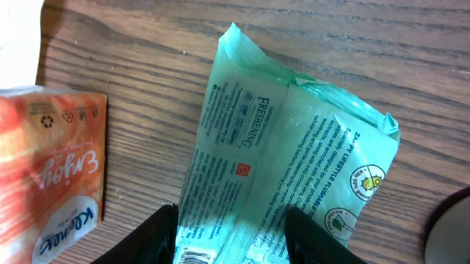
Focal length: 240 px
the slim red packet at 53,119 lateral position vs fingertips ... Left by 7 centimeters.
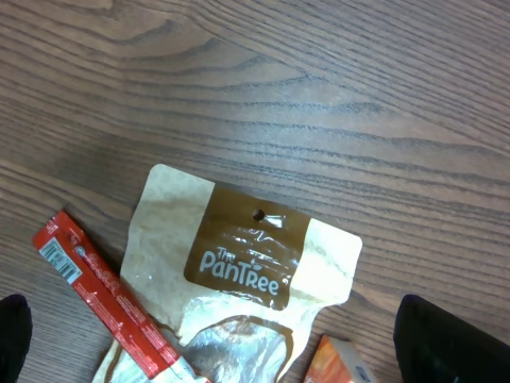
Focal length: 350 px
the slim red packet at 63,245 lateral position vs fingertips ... Left by 10 centimeters.
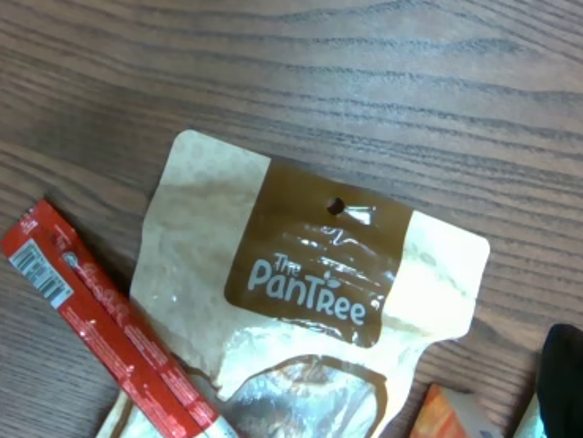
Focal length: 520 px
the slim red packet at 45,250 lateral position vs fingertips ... Left by 10 centimeters.
